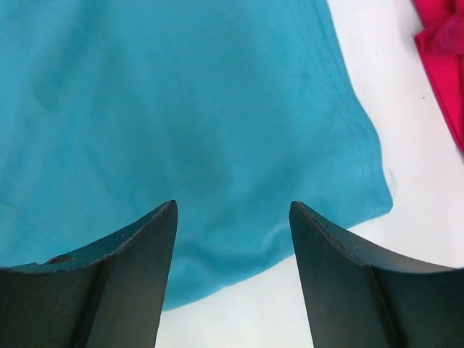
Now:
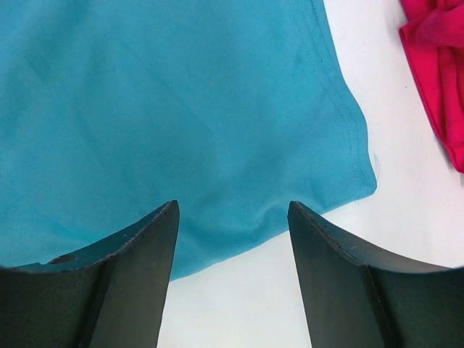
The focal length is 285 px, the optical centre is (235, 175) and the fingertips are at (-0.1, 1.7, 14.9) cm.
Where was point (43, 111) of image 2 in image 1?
[51, 141]
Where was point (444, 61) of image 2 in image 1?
out of view
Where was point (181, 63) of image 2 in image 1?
[185, 87]
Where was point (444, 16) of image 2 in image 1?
[462, 23]
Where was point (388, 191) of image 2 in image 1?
[406, 208]
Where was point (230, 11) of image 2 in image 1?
[232, 31]
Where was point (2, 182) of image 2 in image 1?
[16, 212]
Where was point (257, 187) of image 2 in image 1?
[265, 209]
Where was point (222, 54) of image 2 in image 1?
[226, 75]
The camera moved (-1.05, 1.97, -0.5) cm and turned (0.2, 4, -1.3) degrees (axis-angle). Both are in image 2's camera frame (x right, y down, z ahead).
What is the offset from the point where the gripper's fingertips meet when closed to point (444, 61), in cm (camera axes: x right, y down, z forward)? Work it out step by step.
Match in image 1: out of view, so can't triangulate
Depth: about 25.2 cm
Right of the camera: about 18.8 cm
Down from the camera: about -10.2 cm
Offset = (right, down, depth) - fingertips = (18.8, -10.2, 25.2) - (-0.1, 1.7, 14.9) = (18.9, -11.9, 10.3) cm
Between the fingers? no
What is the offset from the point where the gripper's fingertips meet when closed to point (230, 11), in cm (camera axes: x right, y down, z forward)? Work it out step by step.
Match in image 1: (232, 31)
Lens distortion: small
With the camera's turn undone = (232, 31) rotated by (-0.2, -4, 1.3) degrees = (215, 32)
Parallax in y = 32 - 11 = 21 px
Pixels from centre = 32 - 175 = -143 px
Depth = (focal length * move down - pixels from centre * move ahead) / parallax = (285 * 1.97 - (-143) * (-0.5)) / 21 = (561.45 - 71.5) / 21 = 489.95 / 21 = 23.3 cm
Right of the camera: about -0.4 cm
Down from the camera: about -13.6 cm
Offset = (right, down, depth) - fingertips = (-0.4, -13.6, 23.3) - (-0.1, 1.7, 14.9) = (-0.3, -15.3, 8.4) cm
Between the fingers? no
